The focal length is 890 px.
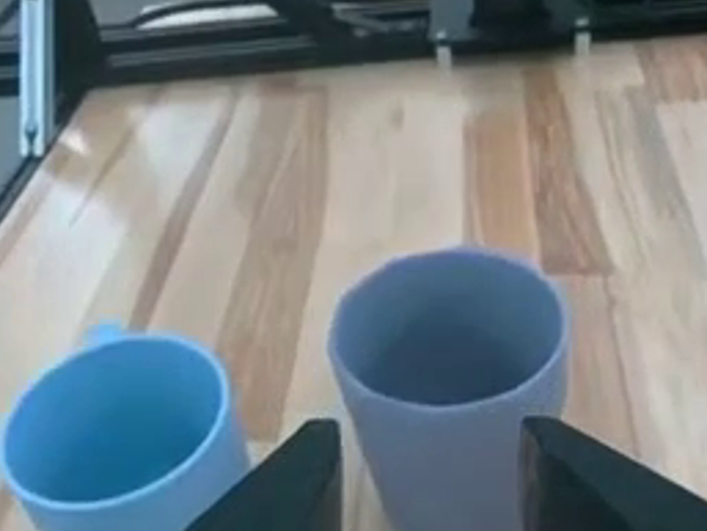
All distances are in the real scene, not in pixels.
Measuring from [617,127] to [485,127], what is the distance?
89mm

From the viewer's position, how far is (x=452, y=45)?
27.99 inches

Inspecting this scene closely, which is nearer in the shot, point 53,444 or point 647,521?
point 647,521

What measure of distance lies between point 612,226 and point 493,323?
190mm

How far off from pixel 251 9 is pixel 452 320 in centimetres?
55.2

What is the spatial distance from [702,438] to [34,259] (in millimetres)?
414

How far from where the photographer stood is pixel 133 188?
636 millimetres

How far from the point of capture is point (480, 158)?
60.1 cm

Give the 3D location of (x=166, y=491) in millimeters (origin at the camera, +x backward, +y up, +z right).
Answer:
(-295, -75, -62)

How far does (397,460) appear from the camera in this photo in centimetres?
32.4

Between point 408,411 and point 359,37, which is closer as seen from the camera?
point 408,411

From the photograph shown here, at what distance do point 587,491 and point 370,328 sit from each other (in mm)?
277

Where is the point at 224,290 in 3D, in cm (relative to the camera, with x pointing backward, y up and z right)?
(-52.6, -1.5, -7.6)

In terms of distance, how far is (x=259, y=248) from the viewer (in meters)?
0.56

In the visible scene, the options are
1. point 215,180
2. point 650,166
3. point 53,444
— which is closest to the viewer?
point 53,444

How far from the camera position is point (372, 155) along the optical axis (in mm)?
624

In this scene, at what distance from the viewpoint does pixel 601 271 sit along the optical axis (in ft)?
1.62

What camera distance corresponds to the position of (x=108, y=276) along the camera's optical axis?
0.55 metres

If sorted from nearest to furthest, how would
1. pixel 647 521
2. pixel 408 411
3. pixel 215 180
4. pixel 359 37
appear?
pixel 647 521
pixel 408 411
pixel 215 180
pixel 359 37

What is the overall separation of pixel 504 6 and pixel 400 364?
1.393 feet

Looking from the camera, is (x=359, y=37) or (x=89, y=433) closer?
(x=89, y=433)

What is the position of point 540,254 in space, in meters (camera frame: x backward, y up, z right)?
(-0.512, 0.006, 0.107)

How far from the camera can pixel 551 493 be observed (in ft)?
0.30
